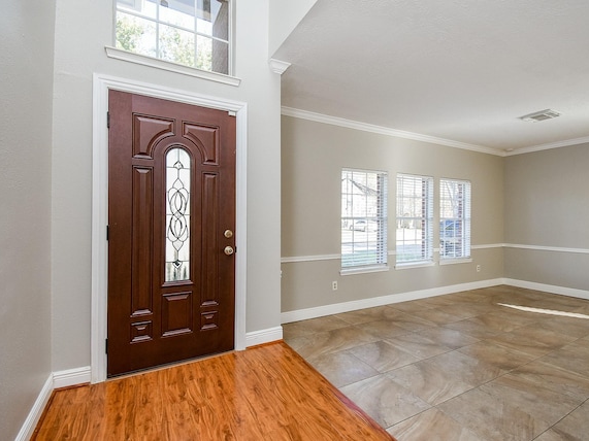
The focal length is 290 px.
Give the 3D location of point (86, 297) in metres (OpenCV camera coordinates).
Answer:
(-1.55, 0.57, 2.16)

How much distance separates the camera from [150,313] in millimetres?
2343

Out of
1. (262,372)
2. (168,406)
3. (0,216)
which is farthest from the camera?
(262,372)

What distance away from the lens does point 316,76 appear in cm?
299

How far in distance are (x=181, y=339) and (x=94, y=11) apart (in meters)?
2.67

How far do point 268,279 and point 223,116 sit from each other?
160 centimetres

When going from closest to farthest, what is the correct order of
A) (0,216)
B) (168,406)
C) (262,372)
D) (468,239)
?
(0,216)
(168,406)
(262,372)
(468,239)

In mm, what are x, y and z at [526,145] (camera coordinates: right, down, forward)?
(4431, -1426, 5467)

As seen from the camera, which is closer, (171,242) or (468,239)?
(171,242)

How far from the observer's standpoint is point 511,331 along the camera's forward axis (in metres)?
3.41

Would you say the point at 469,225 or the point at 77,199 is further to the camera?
the point at 469,225

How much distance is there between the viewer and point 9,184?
1.46 metres

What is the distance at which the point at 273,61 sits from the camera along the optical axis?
276 cm

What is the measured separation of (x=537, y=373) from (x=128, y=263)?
354 centimetres

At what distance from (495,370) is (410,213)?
275 cm

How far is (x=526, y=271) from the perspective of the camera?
561cm

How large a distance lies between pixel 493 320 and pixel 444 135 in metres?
3.00

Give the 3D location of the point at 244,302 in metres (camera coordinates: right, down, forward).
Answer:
(-0.46, 0.77, 2.71)

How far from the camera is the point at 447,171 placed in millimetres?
5183

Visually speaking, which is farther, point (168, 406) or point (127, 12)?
point (127, 12)

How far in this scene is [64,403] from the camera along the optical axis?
1948 mm

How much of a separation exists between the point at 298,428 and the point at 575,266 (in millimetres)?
5859

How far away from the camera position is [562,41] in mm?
2265
